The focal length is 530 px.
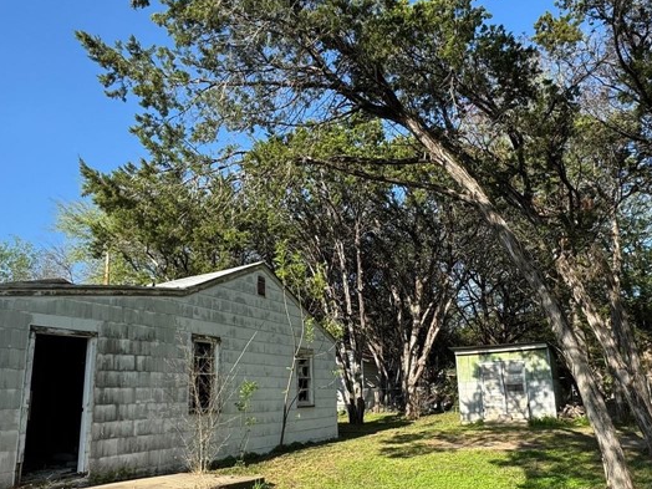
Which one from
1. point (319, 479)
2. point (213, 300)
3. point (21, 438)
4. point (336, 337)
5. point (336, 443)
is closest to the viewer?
point (21, 438)

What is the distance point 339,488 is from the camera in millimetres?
7399

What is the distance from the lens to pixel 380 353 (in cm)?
2037

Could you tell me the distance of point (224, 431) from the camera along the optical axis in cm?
979

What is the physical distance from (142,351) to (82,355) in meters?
1.42

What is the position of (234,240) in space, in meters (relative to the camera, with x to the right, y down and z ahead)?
(-2.80, -0.02, 16.39)

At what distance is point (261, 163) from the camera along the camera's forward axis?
8.47m

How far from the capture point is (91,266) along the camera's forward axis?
2474cm

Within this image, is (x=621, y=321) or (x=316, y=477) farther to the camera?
(x=621, y=321)

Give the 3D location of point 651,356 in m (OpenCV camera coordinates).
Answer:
(12.31, 4.31, 19.42)

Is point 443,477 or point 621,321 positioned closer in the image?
point 443,477

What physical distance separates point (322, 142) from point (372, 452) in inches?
250

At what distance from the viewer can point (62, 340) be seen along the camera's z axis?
29.4 feet

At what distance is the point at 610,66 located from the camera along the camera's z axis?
10.4 m

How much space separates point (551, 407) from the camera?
628 inches

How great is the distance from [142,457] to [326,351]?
6.27 m

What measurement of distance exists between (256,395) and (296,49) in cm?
670

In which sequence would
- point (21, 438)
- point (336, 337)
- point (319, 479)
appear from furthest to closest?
point (336, 337), point (319, 479), point (21, 438)

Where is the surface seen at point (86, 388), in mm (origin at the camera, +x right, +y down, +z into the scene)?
(-3472, 2132, 7560)

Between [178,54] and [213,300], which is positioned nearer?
[178,54]

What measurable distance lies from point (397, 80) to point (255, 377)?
21.3ft

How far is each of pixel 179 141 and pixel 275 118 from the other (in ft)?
5.45

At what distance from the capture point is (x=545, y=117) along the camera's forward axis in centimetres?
952
